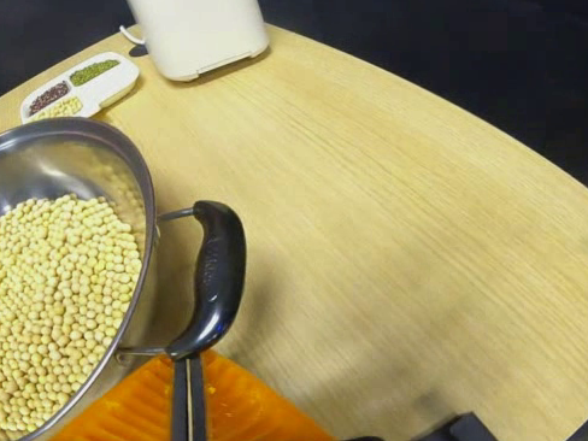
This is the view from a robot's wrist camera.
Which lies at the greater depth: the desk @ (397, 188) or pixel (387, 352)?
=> the desk @ (397, 188)
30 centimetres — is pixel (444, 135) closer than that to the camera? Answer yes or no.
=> yes
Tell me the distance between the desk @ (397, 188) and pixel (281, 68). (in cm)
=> ~18.6 centimetres
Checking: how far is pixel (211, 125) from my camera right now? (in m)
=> ~0.294 metres
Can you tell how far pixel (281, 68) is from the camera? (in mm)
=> ~332 millimetres
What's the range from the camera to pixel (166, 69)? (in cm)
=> ~31.8 centimetres
